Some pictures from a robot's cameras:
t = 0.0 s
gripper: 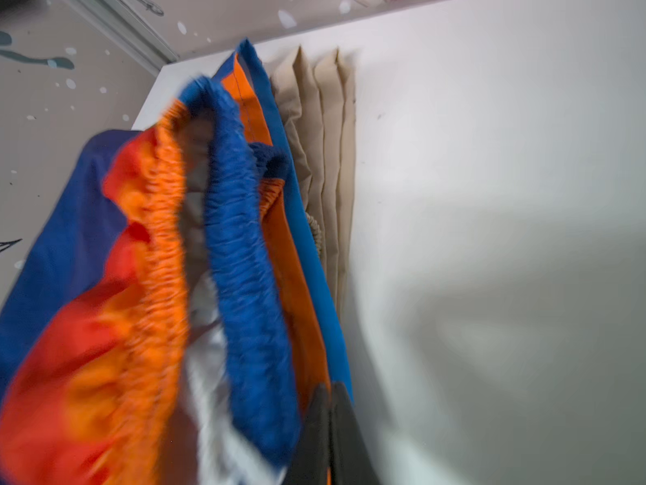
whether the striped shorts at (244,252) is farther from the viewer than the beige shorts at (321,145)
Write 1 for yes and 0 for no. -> 0
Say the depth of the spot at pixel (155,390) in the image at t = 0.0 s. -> Roughly 10.4 cm.
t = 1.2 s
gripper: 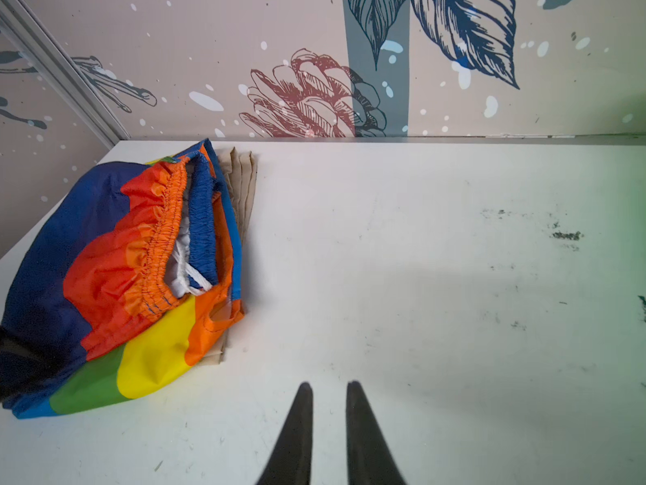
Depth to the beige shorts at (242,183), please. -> Roughly 43.0 cm.
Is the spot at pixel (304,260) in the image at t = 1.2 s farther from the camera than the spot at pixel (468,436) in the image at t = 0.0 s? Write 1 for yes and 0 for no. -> 1
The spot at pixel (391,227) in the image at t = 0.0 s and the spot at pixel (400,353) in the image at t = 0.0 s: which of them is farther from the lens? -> The spot at pixel (391,227) in the image at t = 0.0 s.
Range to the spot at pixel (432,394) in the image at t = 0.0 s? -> Roughly 11.4 cm.
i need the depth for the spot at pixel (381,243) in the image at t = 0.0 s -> Roughly 14.6 cm.
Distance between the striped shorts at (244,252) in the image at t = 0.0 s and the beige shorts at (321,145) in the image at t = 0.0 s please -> Roughly 9.0 cm.
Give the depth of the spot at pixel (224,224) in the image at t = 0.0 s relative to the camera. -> Roughly 11.7 cm.
